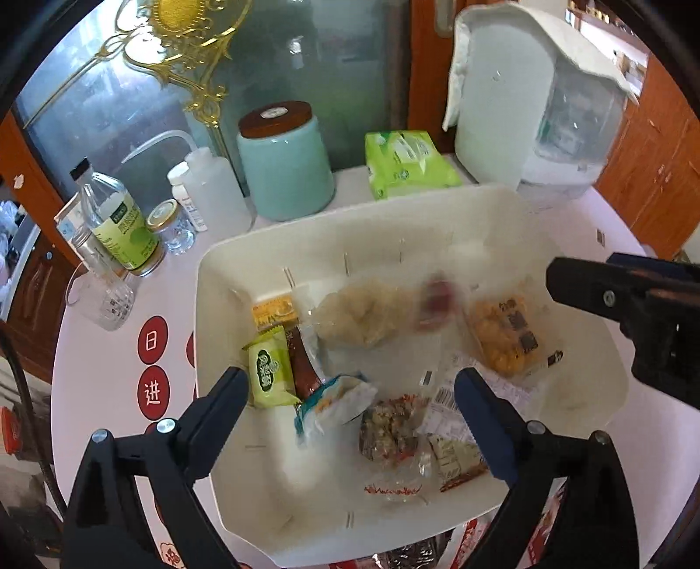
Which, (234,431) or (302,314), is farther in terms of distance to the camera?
(302,314)

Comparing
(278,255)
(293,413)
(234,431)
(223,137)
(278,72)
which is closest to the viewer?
(234,431)

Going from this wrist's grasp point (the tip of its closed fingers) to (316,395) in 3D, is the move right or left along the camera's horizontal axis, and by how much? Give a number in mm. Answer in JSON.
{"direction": "left", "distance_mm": 25}

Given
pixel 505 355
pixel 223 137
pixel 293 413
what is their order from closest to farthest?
pixel 505 355 → pixel 293 413 → pixel 223 137

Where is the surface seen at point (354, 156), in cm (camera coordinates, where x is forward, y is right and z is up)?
(42.2, 1.0, 24.2)

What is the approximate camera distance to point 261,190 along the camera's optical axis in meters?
0.291

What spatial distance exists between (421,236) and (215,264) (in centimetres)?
19.9

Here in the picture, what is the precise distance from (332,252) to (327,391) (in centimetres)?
12.8

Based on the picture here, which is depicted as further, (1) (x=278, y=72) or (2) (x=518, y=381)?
(1) (x=278, y=72)

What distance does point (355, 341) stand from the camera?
0.224m

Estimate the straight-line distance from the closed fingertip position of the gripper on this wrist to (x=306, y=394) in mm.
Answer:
98

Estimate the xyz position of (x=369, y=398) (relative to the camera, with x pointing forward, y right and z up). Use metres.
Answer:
(0.182, 0.015, -0.073)

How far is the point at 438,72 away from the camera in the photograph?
0.928 feet

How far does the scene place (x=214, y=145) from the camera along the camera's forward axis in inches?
12.28

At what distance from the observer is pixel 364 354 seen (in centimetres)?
24.0

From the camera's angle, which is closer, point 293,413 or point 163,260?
point 293,413

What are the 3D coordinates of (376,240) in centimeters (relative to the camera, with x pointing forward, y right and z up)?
(25.4, 2.8, 5.3)

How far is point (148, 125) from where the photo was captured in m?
0.240

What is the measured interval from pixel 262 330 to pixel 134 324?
0.689 ft

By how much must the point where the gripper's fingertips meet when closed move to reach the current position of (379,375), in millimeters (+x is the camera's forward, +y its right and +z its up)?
(98, 27, -35)

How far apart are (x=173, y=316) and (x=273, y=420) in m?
0.180

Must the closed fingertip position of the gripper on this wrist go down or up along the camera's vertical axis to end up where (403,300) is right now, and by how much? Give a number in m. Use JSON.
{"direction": "up", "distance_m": 0.032}

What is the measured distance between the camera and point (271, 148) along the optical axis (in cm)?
24.3

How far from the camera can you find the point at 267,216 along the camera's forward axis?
0.327 metres

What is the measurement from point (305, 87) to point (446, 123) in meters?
0.209

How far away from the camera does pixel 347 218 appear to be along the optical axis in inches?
8.79

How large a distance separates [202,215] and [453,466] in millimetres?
372
